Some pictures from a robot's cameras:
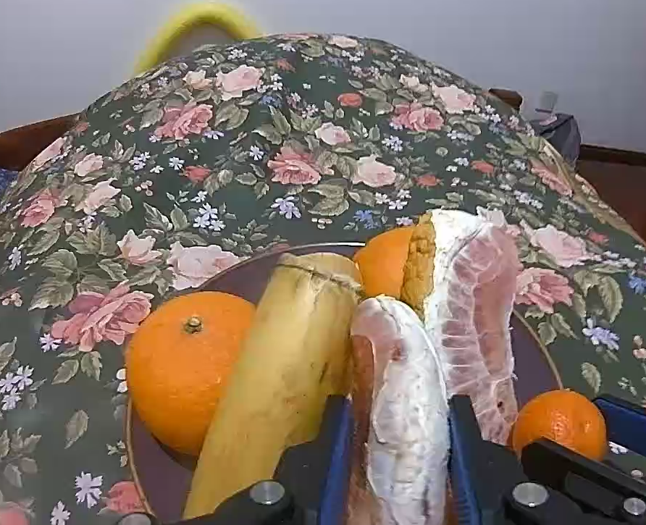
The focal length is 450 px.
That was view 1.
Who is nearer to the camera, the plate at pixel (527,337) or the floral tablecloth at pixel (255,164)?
The plate.
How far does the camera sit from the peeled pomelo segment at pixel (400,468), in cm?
9.5cm.
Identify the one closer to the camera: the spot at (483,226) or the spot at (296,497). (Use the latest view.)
The spot at (296,497).
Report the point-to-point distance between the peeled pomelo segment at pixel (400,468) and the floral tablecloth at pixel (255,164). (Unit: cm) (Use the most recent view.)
32.0cm.
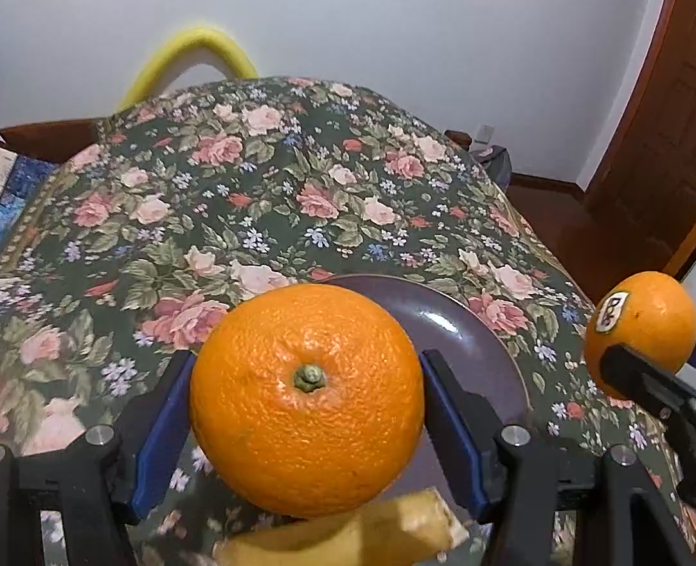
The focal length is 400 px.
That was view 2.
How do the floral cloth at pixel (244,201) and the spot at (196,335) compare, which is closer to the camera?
The spot at (196,335).
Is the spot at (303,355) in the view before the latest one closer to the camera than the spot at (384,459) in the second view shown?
No.
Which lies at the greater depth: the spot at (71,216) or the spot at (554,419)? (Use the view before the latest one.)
The spot at (71,216).
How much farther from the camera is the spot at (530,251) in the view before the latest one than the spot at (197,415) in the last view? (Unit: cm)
20.9cm.
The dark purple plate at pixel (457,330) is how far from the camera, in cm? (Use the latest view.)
29.4cm.
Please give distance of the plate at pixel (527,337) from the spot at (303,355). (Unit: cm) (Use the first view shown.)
13.4cm.
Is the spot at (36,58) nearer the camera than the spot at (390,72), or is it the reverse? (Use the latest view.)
The spot at (36,58).
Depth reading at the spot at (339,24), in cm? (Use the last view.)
116.7cm.
